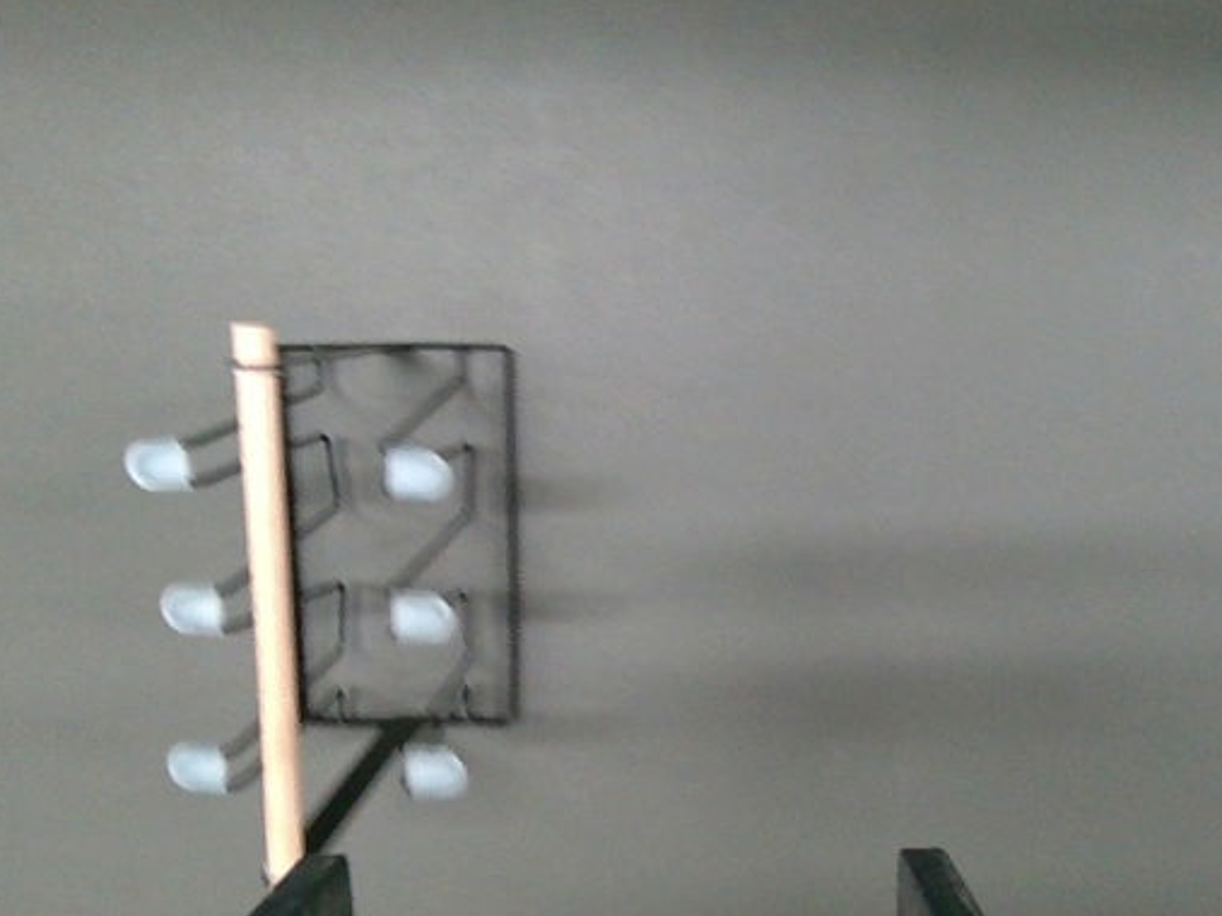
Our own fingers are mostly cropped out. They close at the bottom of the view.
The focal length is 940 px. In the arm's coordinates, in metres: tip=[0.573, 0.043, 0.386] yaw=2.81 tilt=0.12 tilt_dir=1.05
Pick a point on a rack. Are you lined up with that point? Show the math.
Rack: at (403, 538)
Spot straight below the gripper: (683, 532)
Error right in the picture ~ -0.165 m
Error up in the picture ~ -0.001 m
Picture right, in the arm's axes = (cos(yaw), sin(yaw)) = (cos(2.81), sin(2.81)) = (-0.946, 0.326)
Picture up, in the arm's axes = (-sin(yaw), cos(yaw)) = (-0.326, -0.946)
Move = error right * picture right + error up * picture up = -0.165 * (-0.946, 0.326) + (-0.001) * (-0.326, -0.946) = (0.156, -0.053) m
Target = tip + move = (0.573, 0.043) + (0.156, -0.053) = (0.729, -0.010) m
Length of the move = sqrt(0.156**2 + (-0.053)**2) = 0.165 m
Lined up (within 0.02 m)? 0.165 >= 0.02, so no
